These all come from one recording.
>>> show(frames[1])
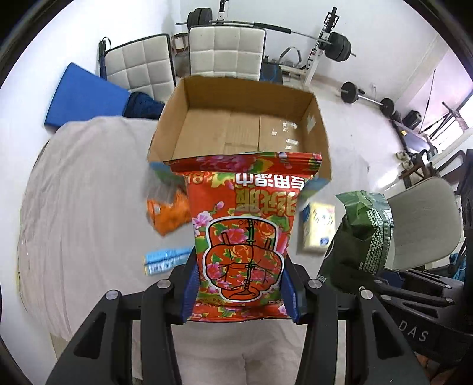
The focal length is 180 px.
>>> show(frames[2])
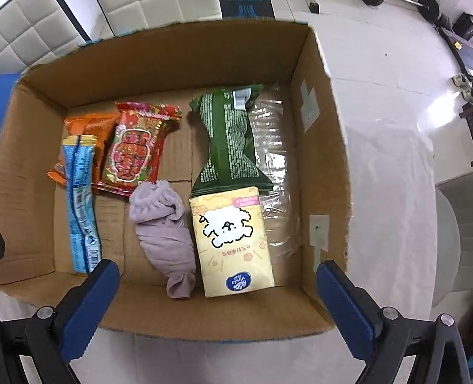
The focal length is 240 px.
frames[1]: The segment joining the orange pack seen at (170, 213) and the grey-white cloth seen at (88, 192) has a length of 233 millimeters.
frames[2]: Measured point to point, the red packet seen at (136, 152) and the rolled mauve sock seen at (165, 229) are 90 millimeters apart.
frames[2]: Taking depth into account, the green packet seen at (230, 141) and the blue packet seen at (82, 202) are 168 millimeters apart.
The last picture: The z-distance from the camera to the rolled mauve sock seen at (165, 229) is 200 millimeters.
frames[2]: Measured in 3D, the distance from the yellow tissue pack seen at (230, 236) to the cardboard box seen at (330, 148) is 107 millimeters.
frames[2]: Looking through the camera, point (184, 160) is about 256 millimeters away.
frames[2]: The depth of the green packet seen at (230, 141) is 206 millimeters.
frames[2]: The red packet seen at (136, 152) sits 230 millimeters from the camera.
